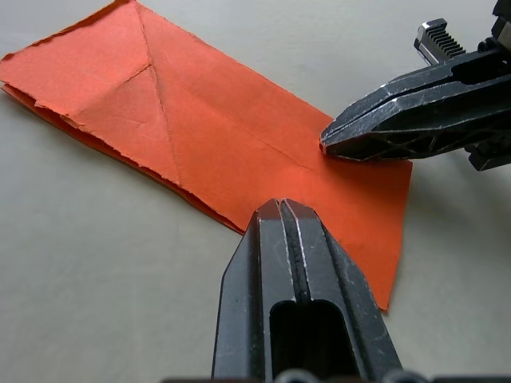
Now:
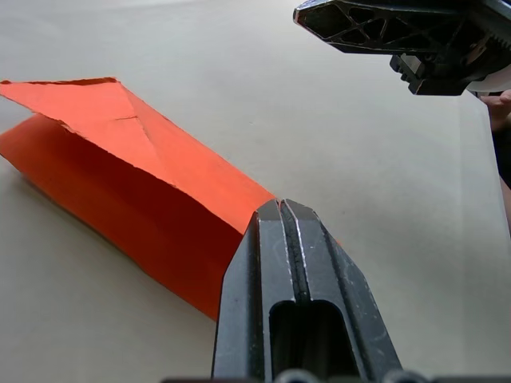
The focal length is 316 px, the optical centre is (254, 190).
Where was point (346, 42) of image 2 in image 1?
moved
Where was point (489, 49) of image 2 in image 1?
out of view
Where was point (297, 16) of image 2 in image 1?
out of view
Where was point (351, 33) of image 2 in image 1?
moved
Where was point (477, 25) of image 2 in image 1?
out of view
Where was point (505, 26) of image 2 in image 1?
out of view
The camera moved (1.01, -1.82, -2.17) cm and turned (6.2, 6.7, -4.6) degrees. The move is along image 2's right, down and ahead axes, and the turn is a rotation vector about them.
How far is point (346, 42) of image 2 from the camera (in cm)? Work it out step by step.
Same point in image 1: it moved, so can't triangulate
Depth by eye ≈ 13.5 cm
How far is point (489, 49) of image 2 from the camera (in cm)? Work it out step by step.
Same point in image 1: out of view, so can't triangulate
Depth by eye ≈ 13.2 cm
